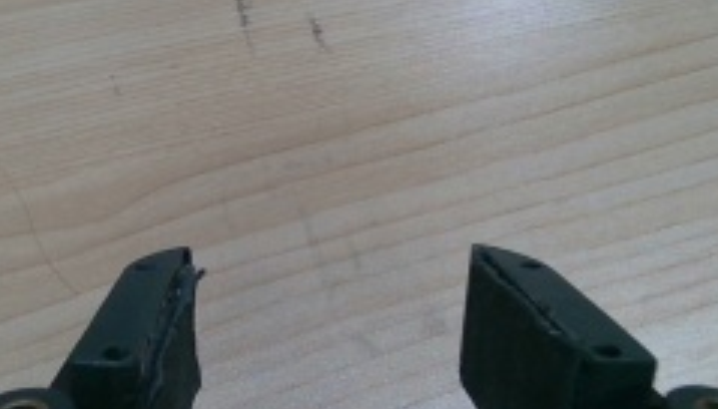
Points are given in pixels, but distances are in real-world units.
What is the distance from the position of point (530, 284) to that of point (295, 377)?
7.2 centimetres

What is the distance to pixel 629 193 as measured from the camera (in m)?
0.179

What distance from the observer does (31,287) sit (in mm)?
153

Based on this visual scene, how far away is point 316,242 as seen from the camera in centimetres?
16.5

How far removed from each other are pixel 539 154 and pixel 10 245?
0.142 m

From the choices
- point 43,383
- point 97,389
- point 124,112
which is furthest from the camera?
point 124,112

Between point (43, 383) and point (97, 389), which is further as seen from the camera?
point (43, 383)

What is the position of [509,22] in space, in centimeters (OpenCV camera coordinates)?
(4.5, -5.5, 21.3)

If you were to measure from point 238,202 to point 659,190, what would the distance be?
108 millimetres

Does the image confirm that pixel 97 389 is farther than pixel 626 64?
No

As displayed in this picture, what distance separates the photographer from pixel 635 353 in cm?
7.5

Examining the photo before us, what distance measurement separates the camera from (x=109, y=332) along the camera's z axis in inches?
2.95

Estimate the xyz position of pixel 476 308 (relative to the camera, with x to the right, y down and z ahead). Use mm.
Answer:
(17, 16, 100)

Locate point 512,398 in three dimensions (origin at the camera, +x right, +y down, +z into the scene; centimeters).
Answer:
(2.0, 2.6, 8.9)

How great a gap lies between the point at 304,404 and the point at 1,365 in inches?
2.84

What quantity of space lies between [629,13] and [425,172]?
8.9 centimetres

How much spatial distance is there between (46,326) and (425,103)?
0.119 meters

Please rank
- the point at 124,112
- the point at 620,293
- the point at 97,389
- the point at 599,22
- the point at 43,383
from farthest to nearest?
the point at 599,22, the point at 124,112, the point at 620,293, the point at 43,383, the point at 97,389

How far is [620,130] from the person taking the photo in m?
0.190

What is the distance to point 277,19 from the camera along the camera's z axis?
0.690ft

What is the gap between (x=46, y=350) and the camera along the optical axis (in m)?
0.144

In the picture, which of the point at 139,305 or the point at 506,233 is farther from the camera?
the point at 506,233

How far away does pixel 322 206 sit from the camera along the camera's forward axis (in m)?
0.171
